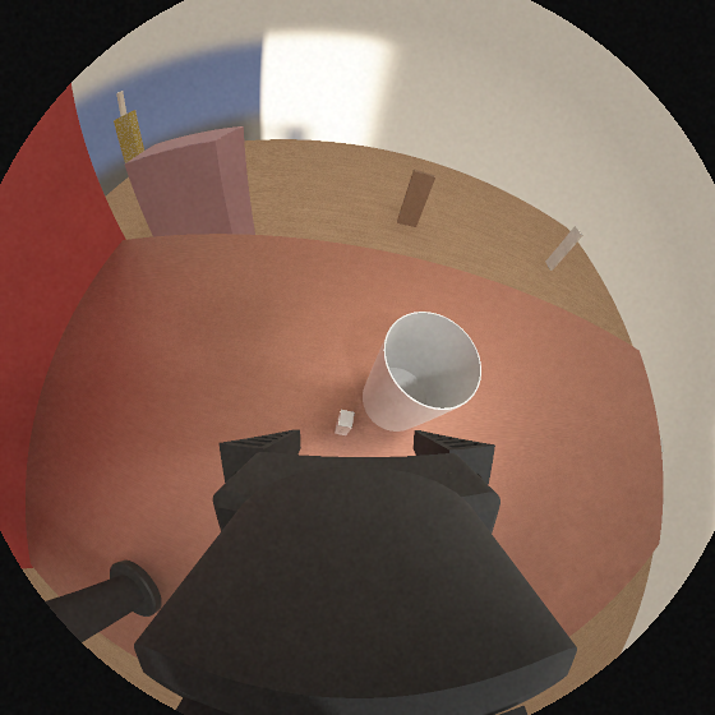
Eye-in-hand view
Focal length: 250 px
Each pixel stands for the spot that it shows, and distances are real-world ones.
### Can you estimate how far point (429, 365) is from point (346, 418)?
128 mm.

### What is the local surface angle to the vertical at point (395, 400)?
1°.

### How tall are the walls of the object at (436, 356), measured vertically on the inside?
125 mm.

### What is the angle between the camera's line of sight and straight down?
28°.

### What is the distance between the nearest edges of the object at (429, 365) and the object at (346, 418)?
25 mm.

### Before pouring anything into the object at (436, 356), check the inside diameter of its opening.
95 mm.

